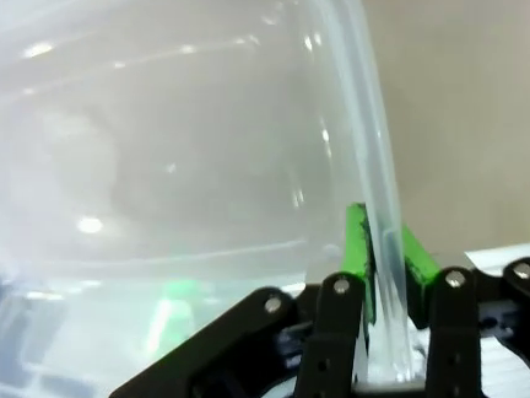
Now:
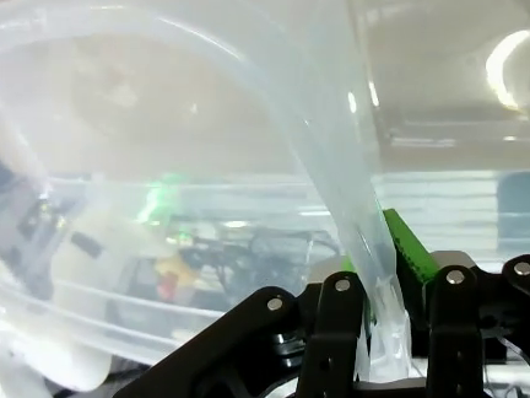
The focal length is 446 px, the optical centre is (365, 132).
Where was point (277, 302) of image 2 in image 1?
on the gripper
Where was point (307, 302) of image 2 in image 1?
on the gripper
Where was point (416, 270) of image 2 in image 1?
on the gripper
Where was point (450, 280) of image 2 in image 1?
on the gripper
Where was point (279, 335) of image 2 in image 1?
on the gripper
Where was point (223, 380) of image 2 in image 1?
on the gripper
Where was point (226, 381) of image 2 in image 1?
on the gripper
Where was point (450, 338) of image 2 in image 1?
on the gripper
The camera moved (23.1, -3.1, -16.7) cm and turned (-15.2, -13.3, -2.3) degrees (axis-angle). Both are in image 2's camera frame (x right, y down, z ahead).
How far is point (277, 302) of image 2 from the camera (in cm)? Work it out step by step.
Match in image 1: it moves with the camera, so can't triangulate
Depth ≈ 10.4 cm
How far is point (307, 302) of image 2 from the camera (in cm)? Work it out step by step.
Match in image 1: it moves with the camera, so can't triangulate
Depth ≈ 10.8 cm
